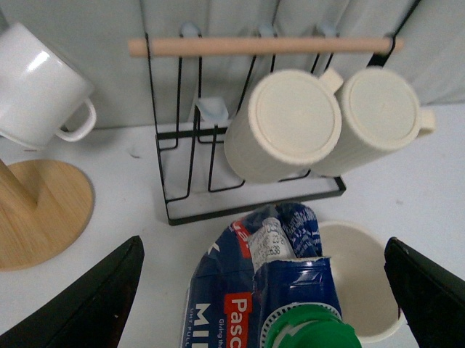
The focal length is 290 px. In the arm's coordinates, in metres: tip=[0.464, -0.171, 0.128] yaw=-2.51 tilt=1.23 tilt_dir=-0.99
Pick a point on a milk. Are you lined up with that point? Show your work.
Milk: pixel (280, 275)
Spot straight below the gripper: (249, 257)
Offset right in the picture ≈ 0.008 m
Offset up in the picture ≈ -0.012 m
Picture right, in the arm's axes = (cos(yaw), sin(yaw)) = (cos(-2.51), sin(-2.51)) = (-0.807, -0.590)
Picture up, in the arm's axes = (-sin(yaw), cos(yaw)) = (0.590, -0.807)
Move = offset right × picture right + offset up × picture up = 0.008 × (-0.807, -0.590) + (-0.012) × (0.590, -0.807) = (-0.014, 0.005) m
New position = tip + move = (0.464, -0.171) + (-0.014, 0.005) = (0.450, -0.166) m
Length of the move = √((-0.014)² + 0.005²) = 0.015 m
Lined up (within 0.02 m)? 0.015 < 0.02, so yes
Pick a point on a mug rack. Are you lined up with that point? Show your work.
Mug rack: pixel (270, 50)
Spot straight below the gripper: (249, 257)
Offset right in the picture ≈ 0.025 m
Offset up in the picture ≈ 0.188 m
Picture right, in the arm's axes = (cos(yaw), sin(yaw)) = (cos(-2.51), sin(-2.51)) = (-0.807, -0.590)
Picture up, in the arm's axes = (-sin(yaw), cos(yaw)) = (0.590, -0.807)
Move = offset right × picture right + offset up × picture up = 0.025 × (-0.807, -0.590) + 0.188 × (0.590, -0.807) = (0.091, -0.166) m
New position = tip + move = (0.464, -0.171) + (0.091, -0.166) = (0.555, -0.337) m
Length of the move = √(0.091² + (-0.166)²) = 0.189 m
Lined up (within 0.02 m)? 0.189 ≥ 0.02, so no
